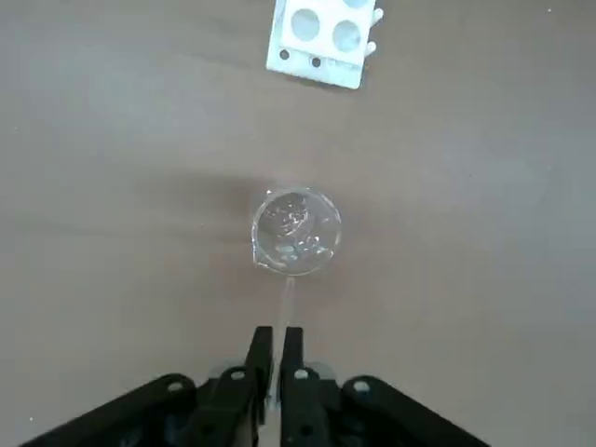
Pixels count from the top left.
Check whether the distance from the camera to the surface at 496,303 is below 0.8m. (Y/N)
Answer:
Y
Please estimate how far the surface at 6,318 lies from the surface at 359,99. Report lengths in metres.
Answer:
0.437m
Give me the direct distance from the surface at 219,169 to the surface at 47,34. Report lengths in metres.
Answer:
0.191m
